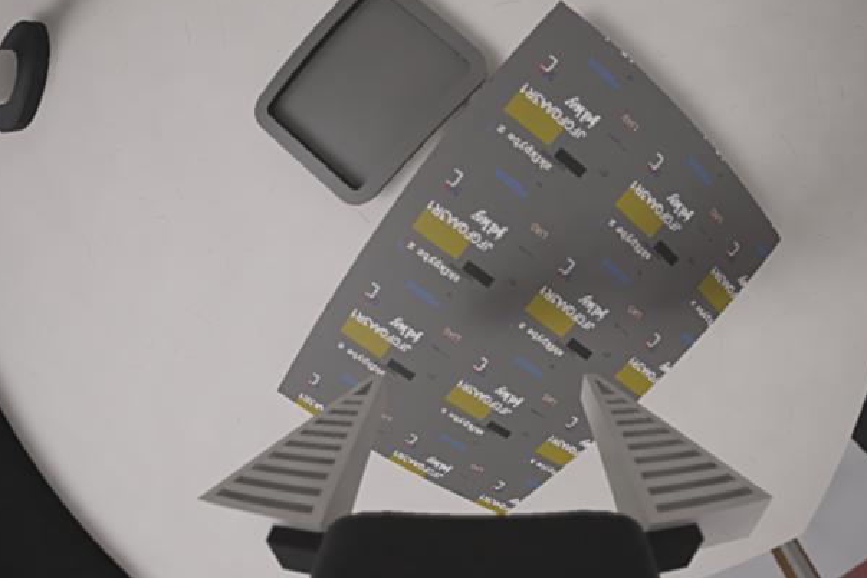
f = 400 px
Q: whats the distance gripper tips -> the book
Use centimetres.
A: 5.8
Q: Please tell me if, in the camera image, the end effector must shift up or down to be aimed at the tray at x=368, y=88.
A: up
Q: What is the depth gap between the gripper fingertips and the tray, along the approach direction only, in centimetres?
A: 6.3
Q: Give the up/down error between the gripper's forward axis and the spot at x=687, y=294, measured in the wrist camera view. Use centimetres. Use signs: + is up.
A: 2.0
